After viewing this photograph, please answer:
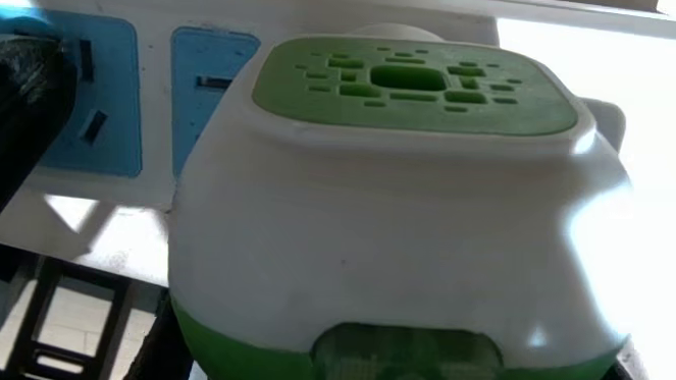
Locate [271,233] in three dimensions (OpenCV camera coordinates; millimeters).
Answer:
(-7, 5, 69)

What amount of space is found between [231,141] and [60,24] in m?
0.114

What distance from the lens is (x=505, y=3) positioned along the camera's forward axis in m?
0.166

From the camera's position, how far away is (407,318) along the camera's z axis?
68mm

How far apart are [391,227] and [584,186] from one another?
0.022 metres

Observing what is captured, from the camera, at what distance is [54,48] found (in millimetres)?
166

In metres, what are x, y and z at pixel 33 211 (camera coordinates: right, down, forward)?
(-0.095, 0.007, 0.201)

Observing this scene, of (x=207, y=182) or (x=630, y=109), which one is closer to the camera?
(x=207, y=182)

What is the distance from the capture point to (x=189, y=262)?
0.074 metres

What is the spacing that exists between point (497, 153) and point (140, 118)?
0.127 meters

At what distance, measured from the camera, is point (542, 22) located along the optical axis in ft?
0.535

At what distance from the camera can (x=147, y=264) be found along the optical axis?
0.681 feet

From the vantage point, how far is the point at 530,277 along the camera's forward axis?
0.228 ft

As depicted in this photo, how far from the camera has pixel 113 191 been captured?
0.632 feet

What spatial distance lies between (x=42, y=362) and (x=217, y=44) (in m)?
0.714

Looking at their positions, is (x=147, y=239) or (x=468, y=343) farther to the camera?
(x=147, y=239)

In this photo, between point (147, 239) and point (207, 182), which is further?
point (147, 239)

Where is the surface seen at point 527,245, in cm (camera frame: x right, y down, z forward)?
(2.0, 0.6, 7.0)

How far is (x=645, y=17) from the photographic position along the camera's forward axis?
0.169 m

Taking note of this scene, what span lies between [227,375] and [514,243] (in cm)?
3.6
